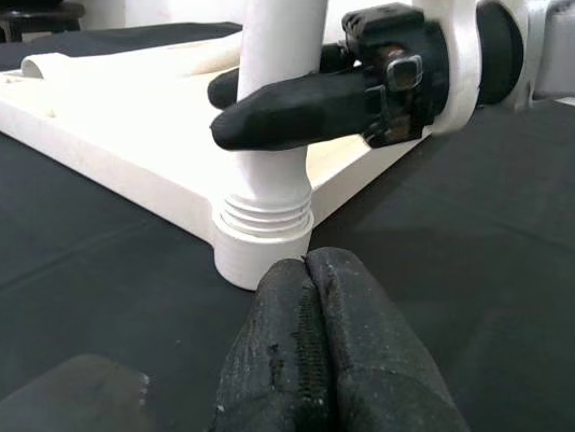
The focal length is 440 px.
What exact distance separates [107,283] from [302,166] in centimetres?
11.9

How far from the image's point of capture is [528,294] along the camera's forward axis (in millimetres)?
249

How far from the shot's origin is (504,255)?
0.28m

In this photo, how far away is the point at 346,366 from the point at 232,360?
0.057 feet

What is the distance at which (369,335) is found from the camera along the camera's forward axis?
0.213 feet

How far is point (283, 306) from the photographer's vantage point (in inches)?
2.77

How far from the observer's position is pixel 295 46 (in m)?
0.17

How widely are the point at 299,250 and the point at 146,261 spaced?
8.8 centimetres

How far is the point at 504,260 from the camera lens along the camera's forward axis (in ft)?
0.91

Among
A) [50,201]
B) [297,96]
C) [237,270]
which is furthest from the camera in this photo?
[50,201]

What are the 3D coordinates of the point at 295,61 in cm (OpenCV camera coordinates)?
(0.3, -6.2, 17.8)

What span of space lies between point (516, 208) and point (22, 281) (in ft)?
1.11

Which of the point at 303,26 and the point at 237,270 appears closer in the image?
the point at 303,26

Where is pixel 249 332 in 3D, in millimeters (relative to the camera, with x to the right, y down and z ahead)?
(-6, 18, 68)

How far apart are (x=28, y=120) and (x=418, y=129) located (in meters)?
0.30

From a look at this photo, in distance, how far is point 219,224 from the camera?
0.717 feet

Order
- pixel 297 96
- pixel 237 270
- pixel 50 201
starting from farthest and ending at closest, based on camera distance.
pixel 50 201, pixel 237 270, pixel 297 96

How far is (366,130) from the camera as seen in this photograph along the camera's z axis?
18.9 centimetres

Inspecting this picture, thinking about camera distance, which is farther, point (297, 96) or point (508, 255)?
point (508, 255)

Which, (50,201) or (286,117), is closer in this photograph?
(286,117)

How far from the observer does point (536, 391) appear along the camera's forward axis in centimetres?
19.0

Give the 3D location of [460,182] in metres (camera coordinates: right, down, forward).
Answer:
(0.146, -0.028, 0.370)

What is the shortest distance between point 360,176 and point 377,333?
0.878 feet
